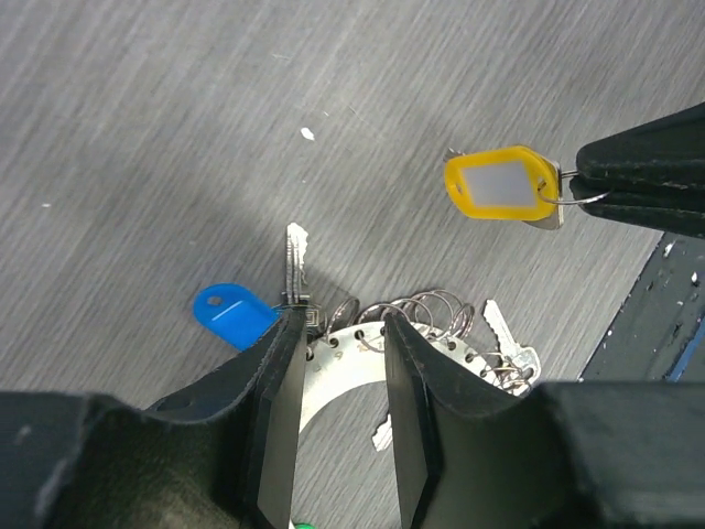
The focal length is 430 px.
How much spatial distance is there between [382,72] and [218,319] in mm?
117

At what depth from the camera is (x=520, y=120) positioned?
0.199m

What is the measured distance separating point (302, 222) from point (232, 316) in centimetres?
4.7

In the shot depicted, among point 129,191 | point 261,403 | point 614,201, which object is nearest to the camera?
point 261,403

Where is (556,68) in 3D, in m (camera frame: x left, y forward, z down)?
(-0.096, 0.201, -0.093)

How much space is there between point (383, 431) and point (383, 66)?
0.160 m

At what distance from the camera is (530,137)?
7.97 inches

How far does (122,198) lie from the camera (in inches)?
6.07

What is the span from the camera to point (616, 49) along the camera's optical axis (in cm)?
21.0

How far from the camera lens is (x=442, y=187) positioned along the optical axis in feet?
0.630

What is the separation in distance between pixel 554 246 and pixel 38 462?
223mm

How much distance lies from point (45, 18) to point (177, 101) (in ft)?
0.149

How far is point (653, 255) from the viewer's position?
9.33 inches

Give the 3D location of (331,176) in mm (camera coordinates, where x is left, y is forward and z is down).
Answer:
(9, 176, -37)

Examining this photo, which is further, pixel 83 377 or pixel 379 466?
pixel 379 466

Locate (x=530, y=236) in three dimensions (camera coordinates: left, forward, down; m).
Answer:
(-0.086, 0.210, -0.015)

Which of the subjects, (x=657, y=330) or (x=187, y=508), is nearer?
(x=187, y=508)

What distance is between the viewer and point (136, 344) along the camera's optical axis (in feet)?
0.532

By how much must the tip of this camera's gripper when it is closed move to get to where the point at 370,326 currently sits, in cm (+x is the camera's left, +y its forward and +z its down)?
(-1.1, 3.3, 0.7)

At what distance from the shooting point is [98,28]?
145mm

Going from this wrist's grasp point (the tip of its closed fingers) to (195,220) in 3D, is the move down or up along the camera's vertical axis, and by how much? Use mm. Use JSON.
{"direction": "up", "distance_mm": 36}

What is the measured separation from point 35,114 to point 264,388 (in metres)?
0.130

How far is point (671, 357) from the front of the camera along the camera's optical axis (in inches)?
9.92

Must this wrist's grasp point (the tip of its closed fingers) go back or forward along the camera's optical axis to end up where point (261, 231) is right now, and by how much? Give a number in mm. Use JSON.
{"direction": "forward", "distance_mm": 22}

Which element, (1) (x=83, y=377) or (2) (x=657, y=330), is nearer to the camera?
(1) (x=83, y=377)

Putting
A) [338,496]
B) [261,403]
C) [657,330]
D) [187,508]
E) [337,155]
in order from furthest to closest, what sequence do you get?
[657,330] → [338,496] → [337,155] → [261,403] → [187,508]

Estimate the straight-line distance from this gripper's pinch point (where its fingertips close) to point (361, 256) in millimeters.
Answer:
43
